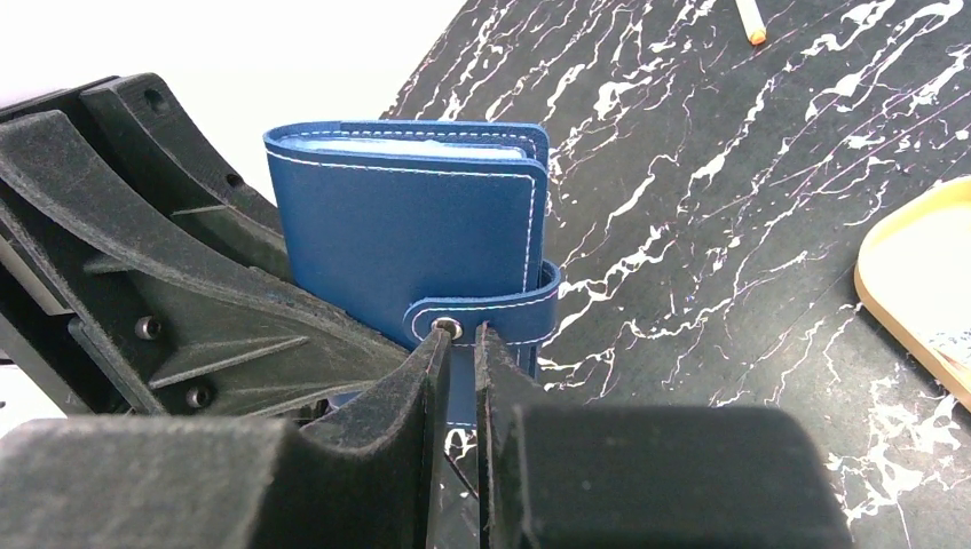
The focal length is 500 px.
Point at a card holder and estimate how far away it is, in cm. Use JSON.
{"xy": [412, 197], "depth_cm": 12.7}
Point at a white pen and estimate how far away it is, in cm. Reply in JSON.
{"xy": [750, 22], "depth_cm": 41.6}
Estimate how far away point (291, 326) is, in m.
0.15
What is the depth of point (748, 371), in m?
0.36
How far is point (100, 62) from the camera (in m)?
0.47
